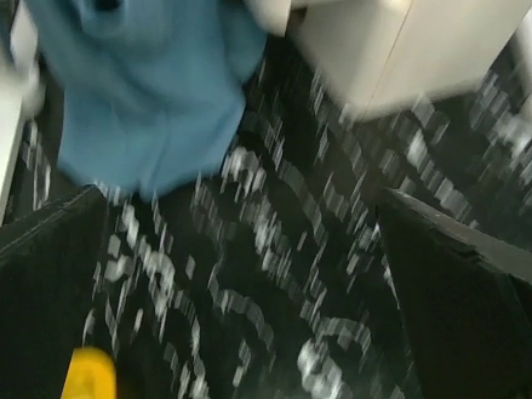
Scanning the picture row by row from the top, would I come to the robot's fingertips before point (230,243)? yes
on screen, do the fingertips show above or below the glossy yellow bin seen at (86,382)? above
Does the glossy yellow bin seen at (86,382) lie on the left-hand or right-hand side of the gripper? left
